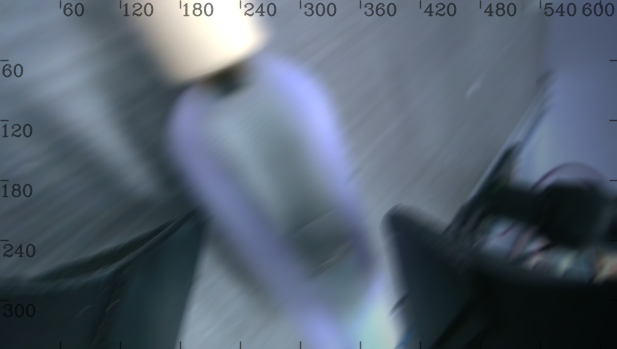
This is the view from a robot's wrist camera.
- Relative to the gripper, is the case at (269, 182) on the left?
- yes
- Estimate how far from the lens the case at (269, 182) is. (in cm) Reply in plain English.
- It's 11.6 centimeters away.
